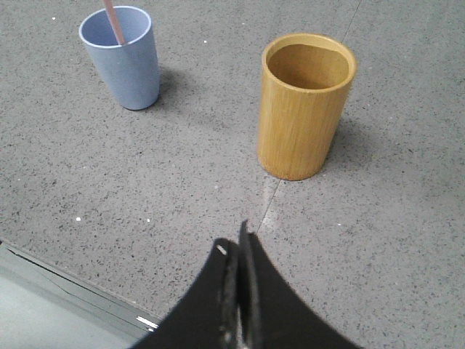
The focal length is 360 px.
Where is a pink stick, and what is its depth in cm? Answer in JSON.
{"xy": [110, 11], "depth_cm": 34.5}
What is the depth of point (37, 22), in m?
0.589
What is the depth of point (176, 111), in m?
0.464
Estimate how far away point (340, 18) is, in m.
0.576
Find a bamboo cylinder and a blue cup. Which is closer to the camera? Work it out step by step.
Bamboo cylinder: pixel (309, 69), depth ≈ 35.7 cm
Blue cup: pixel (126, 67), depth ≈ 39.4 cm
Compare the depths: 35.7 < 39.4
Closer: bamboo cylinder
